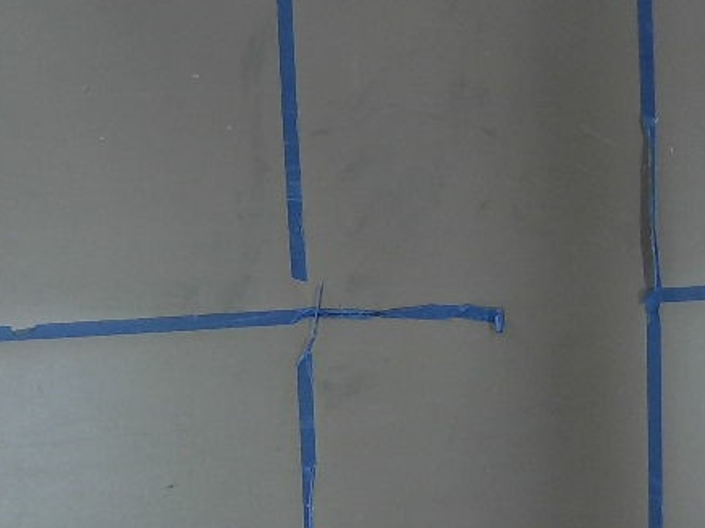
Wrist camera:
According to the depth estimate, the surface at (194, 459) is 0.492 m from the camera.
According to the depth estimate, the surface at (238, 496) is 0.496 m from the camera.
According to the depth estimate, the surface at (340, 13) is 0.492 m from the camera.
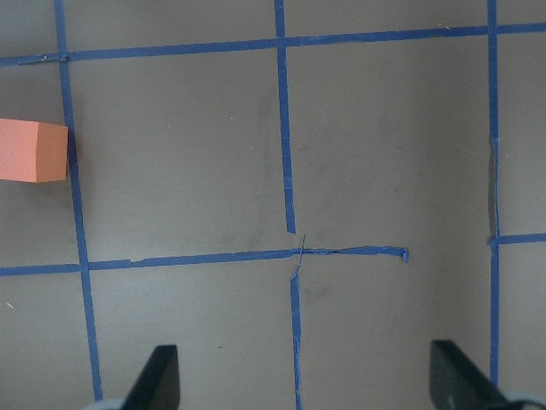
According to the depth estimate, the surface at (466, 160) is 0.476 m from the camera.
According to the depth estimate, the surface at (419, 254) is 0.488 m from the camera.
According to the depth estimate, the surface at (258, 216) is 0.480 m from the camera.
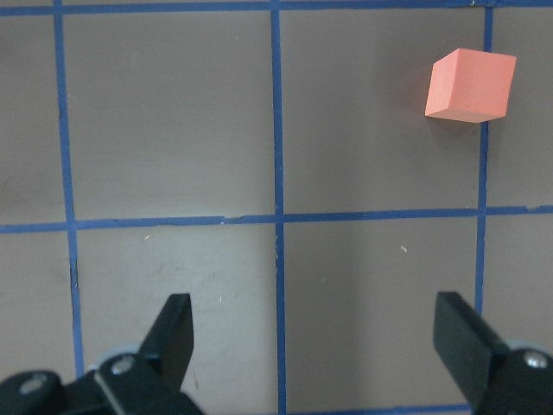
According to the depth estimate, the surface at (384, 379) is 0.476 m from the camera.
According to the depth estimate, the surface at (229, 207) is 0.454 m from the camera.
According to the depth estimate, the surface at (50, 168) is 0.442 m from the camera.
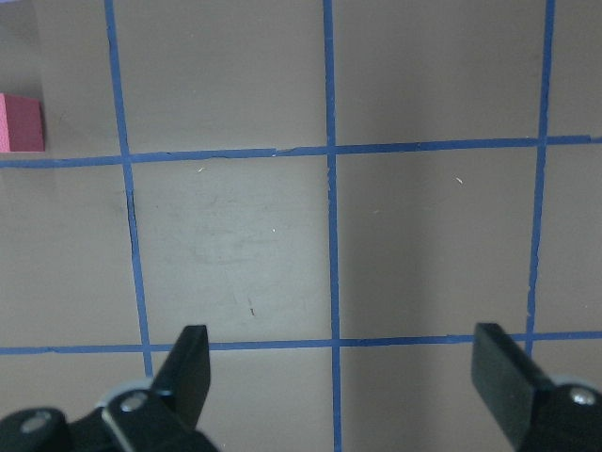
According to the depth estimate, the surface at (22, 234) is 0.533 m from the camera.
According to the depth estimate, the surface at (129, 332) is 0.555 m from the camera.
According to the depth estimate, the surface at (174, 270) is 0.538 m from the camera.
